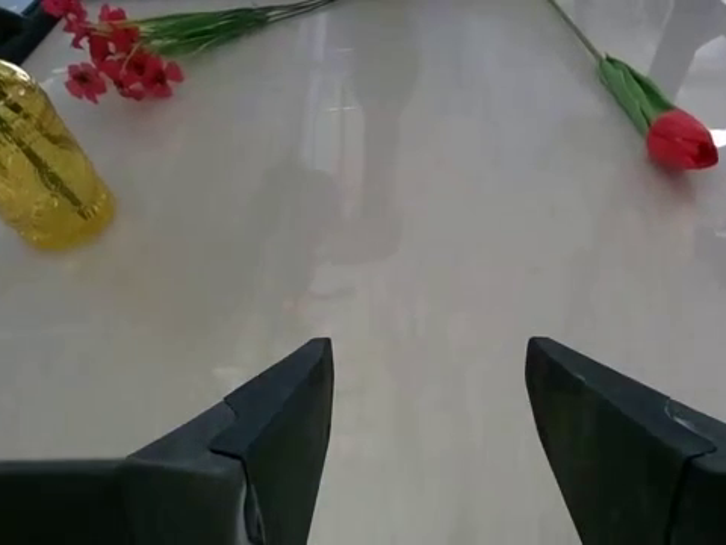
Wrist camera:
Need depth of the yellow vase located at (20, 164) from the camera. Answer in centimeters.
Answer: 28.8 centimeters
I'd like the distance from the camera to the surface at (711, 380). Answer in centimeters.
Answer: 23.1 centimeters
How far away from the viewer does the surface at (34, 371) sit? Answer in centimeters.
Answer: 27.1 centimeters
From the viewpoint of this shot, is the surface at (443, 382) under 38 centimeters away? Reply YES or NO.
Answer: YES
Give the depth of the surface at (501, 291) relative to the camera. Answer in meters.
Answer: 0.274 meters
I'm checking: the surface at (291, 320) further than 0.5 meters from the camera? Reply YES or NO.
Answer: NO
